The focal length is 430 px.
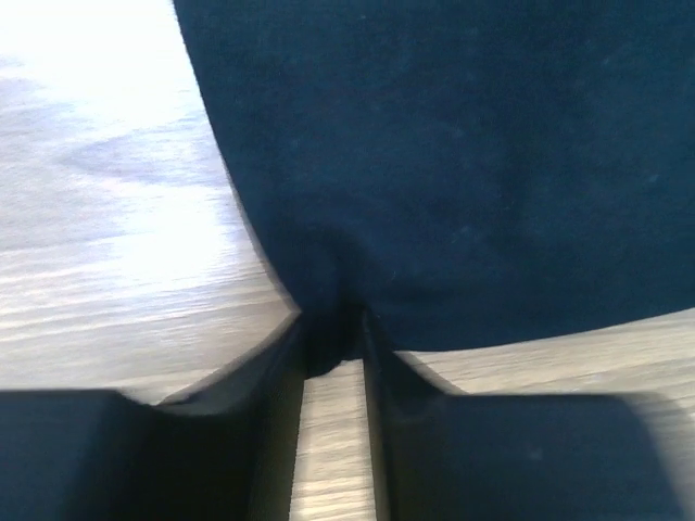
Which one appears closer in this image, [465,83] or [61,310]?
[465,83]

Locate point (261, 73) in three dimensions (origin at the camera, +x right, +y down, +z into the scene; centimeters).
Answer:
(-2.4, -5.2, 11.4)

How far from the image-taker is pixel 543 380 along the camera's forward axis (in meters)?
0.176

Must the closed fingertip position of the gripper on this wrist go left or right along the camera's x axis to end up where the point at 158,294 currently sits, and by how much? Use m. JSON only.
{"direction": "left", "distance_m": 0.059}

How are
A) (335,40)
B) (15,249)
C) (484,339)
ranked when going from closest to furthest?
1. (335,40)
2. (15,249)
3. (484,339)

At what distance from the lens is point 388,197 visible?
132mm

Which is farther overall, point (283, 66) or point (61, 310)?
point (61, 310)

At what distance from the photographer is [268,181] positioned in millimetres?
128

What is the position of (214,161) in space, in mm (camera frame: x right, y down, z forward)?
(-41, -32, 128)

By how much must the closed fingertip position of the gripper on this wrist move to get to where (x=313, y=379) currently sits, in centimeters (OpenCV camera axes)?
(-0.8, 2.5, 1.5)

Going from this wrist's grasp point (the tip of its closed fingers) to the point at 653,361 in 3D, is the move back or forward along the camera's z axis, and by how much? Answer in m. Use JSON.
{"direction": "forward", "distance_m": 0.029}

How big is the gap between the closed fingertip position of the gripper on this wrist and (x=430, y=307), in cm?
3.5

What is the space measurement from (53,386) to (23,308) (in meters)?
0.033

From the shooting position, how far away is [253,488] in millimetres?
72

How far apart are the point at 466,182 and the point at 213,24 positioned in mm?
84

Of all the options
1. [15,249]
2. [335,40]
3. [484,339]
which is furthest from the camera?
[484,339]

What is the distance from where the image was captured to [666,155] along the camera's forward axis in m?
0.136

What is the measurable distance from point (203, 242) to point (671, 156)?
0.154 m

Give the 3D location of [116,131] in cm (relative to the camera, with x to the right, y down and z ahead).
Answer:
(-6.8, -3.9, 12.2)

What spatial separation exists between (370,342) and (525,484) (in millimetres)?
83

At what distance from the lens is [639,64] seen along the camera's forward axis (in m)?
0.125

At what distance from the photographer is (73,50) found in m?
0.113

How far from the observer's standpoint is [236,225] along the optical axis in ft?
0.448

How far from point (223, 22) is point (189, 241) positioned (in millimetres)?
65

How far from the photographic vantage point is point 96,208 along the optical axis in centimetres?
13.0

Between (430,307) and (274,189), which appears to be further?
(430,307)

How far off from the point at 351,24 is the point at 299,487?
0.181 m
